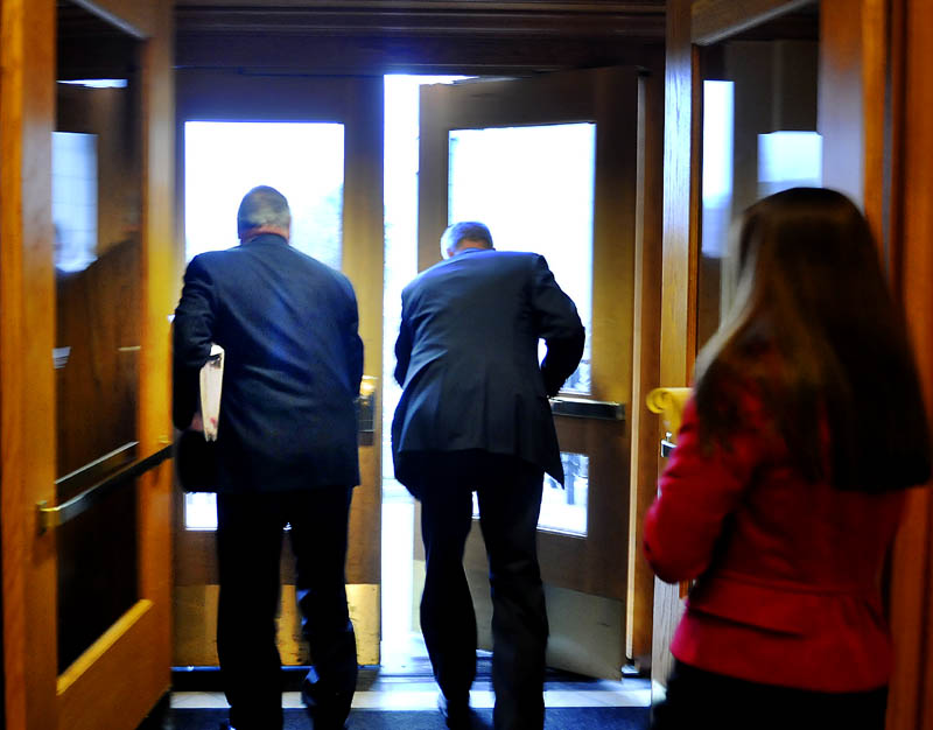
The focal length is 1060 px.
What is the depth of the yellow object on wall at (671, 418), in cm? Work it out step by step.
Edge pixels: (672, 387), (672, 443)
Real span ≈ 10.5 cm
Apparent span = 443 - 387 = 56 px
Distance from the camera = focal length · real span / apparent span = 1060 · 10.5 / 56 = 198.8 cm
